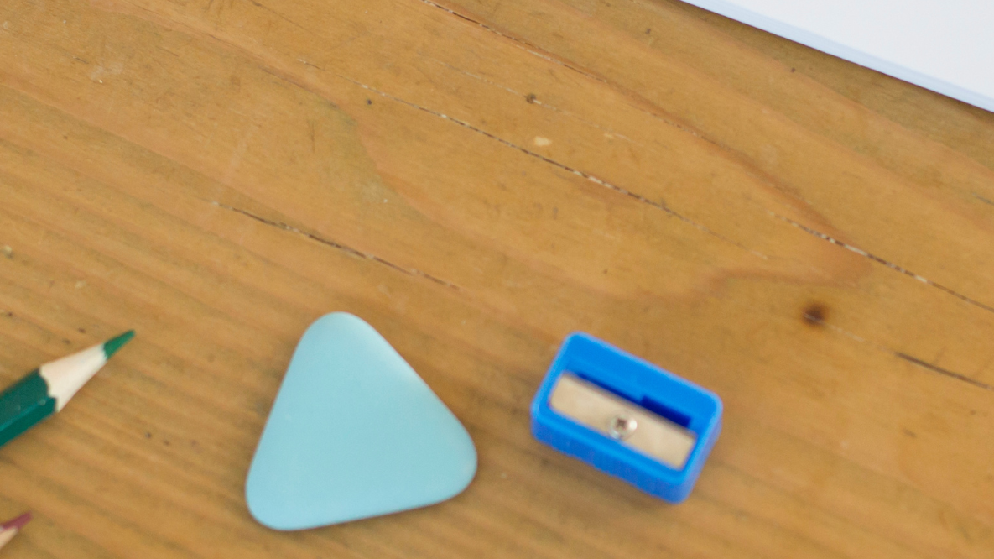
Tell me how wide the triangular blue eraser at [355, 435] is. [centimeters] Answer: 3.2 centimeters
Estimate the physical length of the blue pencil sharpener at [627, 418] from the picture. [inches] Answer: 1.1 inches
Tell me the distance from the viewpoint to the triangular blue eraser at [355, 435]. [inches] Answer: 11.7 inches
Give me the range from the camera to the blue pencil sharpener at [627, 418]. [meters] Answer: 0.290 meters
